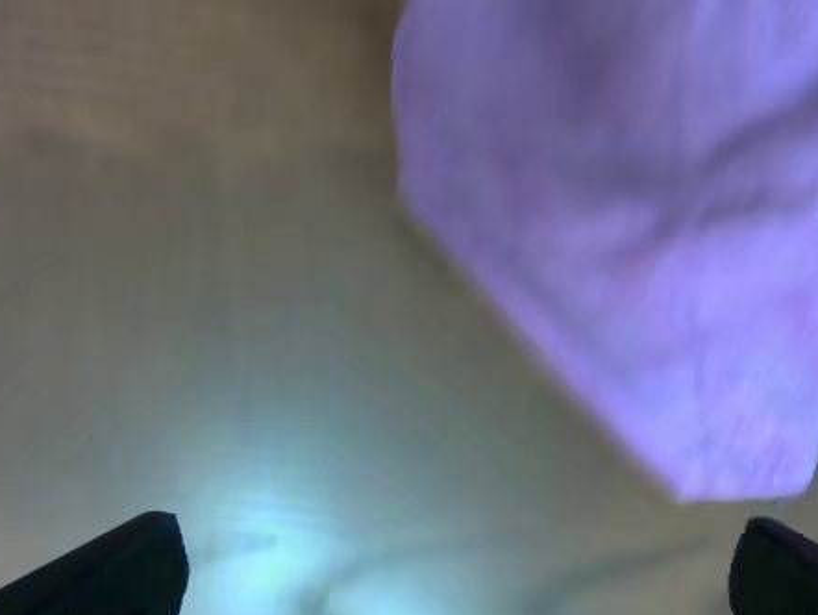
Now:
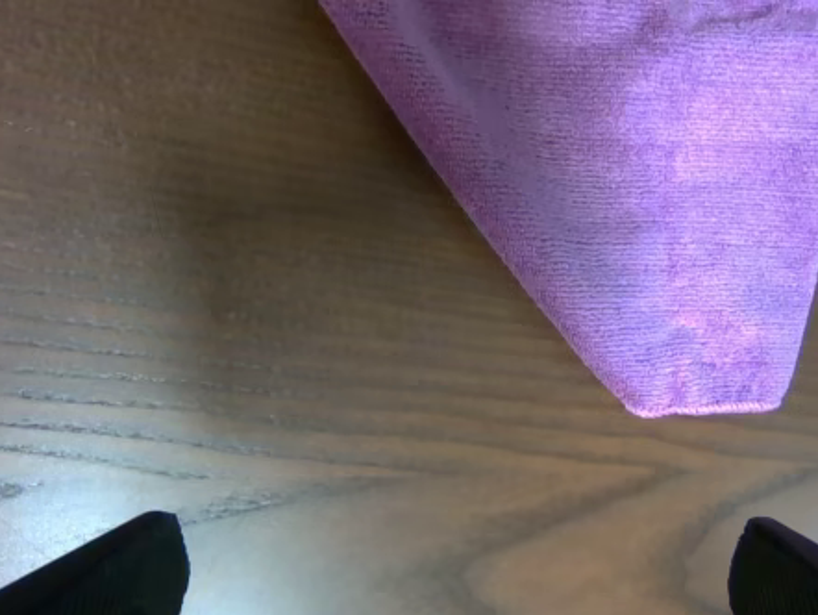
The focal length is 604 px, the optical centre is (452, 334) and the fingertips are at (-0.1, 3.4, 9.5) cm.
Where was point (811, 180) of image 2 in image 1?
[817, 310]
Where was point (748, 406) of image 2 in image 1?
[774, 490]
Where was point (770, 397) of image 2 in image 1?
[795, 482]
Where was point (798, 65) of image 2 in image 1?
[793, 231]
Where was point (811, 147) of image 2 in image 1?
[814, 286]
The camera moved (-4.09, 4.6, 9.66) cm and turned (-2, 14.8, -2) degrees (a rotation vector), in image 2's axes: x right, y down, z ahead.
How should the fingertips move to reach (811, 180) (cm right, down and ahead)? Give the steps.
Match in image 1: (817, 310)
Lens distortion: small
Without the rotation = (817, 310) rotated by (2, -14.8, 2) degrees = (630, 301)
Disparity in x = 630 - 811 = -181 px
Pixels from centre = 630 - 452 = 178 px
Depth = (focal length * move right - pixels from centre * move ahead) / disparity = (604 * (-4.09) - 178 * 9.66) / (-181) = (-2470.36 - 1719.48) / (-181) = -4189.84 / (-181) = 23.1 cm
Right of the camera: about 13.9 cm
Down from the camera: about -5.9 cm
From the fingertips = (right, down, depth) - fingertips = (13.9, -5.9, 23.1) - (-0.1, 3.4, 9.5) = (14.0, -9.3, 13.6) cm
Would closing now pinch that exact spot? no
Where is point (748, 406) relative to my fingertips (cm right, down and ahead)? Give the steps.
Match in image 1: (774, 490)
Lens distortion: small
Without the rotation = (774, 490) rotated by (2, -14.8, 2) degrees = (588, 462)
Disparity in x = 588 - 748 = -160 px
Pixels from centre = 588 - 452 = 136 px
Depth = (focal length * move right - pixels from centre * move ahead) / disparity = (604 * (-4.09) - 136 * 9.66) / (-160) = (-2470.36 - 1313.76) / (-160) = -3784.12 / (-160) = 23.7 cm
Right of the camera = (x - centre x) * depth / focal length = (748 - 452) * 23.7 / 604 = 11.6 cm
Down from the camera = (y - centre y) * depth / focal length = (406 - 334) * 23.7 / 604 = 2.8 cm
From the fingertips = (right, down, depth) - fingertips = (11.6, 2.8, 23.7) - (-0.1, 3.4, 9.5) = (11.7, -0.6, 14.2) cm
Would closing now pinch that exact spot? no
